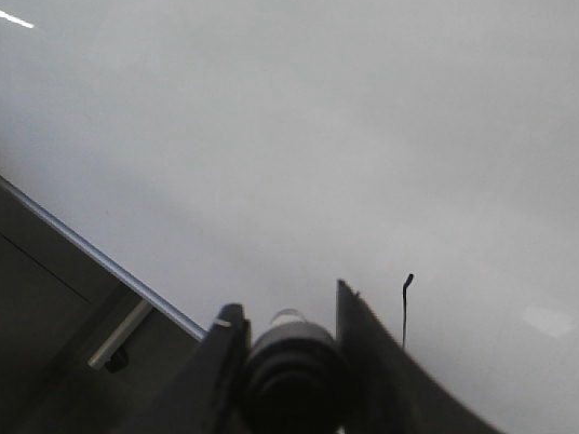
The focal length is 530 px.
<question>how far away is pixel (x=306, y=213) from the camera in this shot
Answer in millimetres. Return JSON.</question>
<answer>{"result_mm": 360}</answer>
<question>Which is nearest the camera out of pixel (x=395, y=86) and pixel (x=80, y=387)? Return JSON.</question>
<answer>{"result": "pixel (x=395, y=86)"}</answer>
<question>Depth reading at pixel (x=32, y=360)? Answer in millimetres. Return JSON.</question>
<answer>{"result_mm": 1156}</answer>
